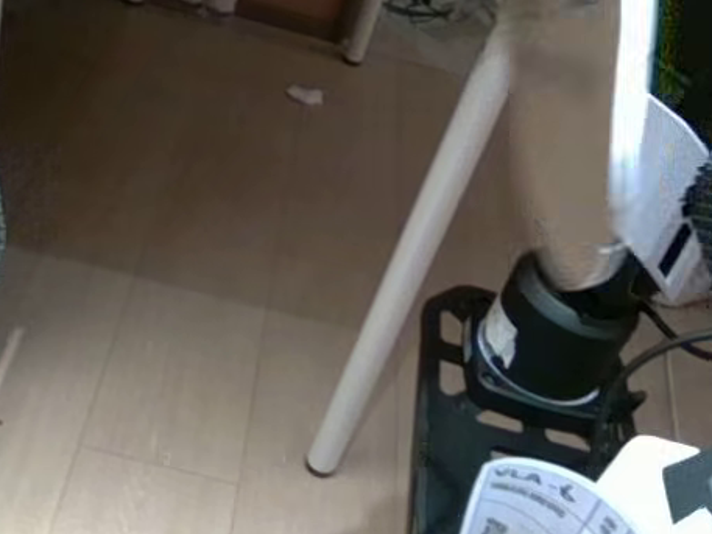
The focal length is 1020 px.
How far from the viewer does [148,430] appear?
1.219m

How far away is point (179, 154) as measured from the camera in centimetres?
163.3

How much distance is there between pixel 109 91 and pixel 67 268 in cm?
44.9

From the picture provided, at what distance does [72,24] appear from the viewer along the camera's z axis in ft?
5.908

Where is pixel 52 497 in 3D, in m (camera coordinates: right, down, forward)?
(-0.336, 0.253, 1.107)

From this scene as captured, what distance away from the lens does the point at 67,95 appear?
1.647 m

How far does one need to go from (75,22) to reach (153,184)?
458mm

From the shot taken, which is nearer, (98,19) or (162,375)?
(162,375)

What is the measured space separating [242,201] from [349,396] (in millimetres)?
511

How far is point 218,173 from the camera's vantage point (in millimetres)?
1632

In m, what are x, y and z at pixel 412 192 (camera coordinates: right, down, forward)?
(0.093, -0.133, 1.775)

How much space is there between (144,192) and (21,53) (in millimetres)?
387

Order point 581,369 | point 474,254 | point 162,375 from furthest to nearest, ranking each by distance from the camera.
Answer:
point 474,254
point 162,375
point 581,369

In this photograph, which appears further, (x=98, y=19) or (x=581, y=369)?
(x=98, y=19)

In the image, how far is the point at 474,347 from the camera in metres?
0.691

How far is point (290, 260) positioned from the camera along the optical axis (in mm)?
1534

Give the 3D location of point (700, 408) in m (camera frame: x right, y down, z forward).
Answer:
(0.520, 0.213, 1.613)

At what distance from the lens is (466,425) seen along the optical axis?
0.660m

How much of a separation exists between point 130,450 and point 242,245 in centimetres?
42.7

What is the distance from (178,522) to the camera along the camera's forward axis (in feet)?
3.744

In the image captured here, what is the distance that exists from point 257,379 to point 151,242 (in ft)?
0.907

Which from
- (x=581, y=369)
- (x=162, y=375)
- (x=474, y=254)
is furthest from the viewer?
(x=474, y=254)
